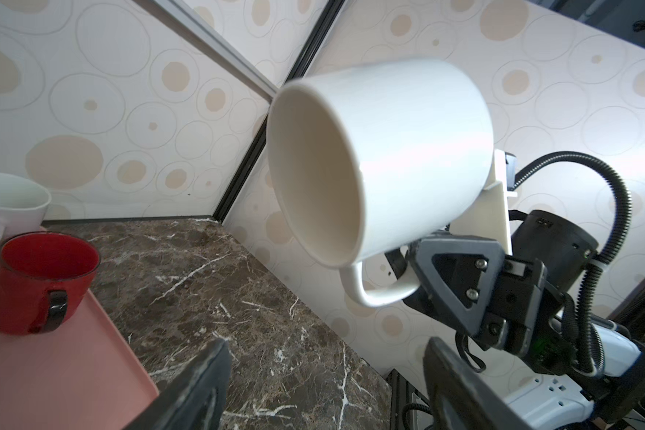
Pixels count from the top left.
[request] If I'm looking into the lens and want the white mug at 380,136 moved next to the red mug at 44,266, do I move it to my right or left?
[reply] right
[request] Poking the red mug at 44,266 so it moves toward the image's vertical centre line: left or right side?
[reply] left
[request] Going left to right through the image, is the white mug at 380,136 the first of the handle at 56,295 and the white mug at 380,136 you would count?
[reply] no
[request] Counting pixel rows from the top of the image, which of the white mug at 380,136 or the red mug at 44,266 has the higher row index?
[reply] the red mug
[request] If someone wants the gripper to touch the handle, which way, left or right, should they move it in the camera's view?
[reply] left
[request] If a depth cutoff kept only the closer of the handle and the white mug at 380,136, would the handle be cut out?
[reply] yes
